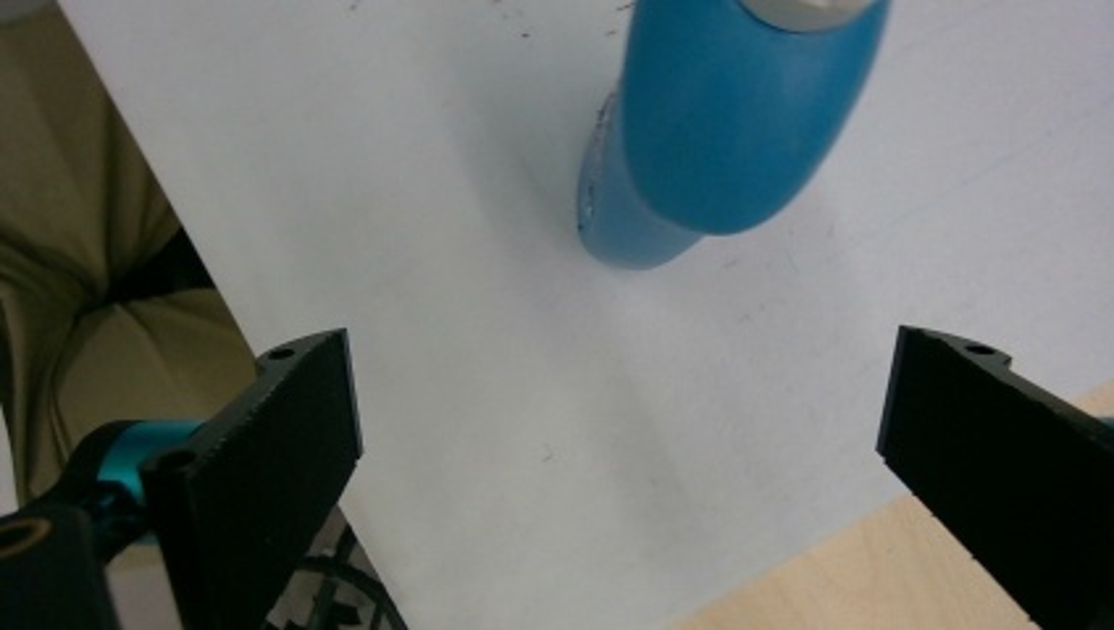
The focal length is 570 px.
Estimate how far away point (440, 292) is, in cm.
27.5
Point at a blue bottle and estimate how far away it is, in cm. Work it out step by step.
Position in the image: (726, 111)
Edge pixels: (617, 88), (821, 157)
Span in pixels = √((821 − 617)² + (157 − 88)²) = 215 px
Real span ≈ 4.7 cm
Distance from the camera = focal length × real span / span in pixels = 570 × 4.7 / 215 = 12.5 cm
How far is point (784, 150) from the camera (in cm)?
11.8
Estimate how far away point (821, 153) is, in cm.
12.5
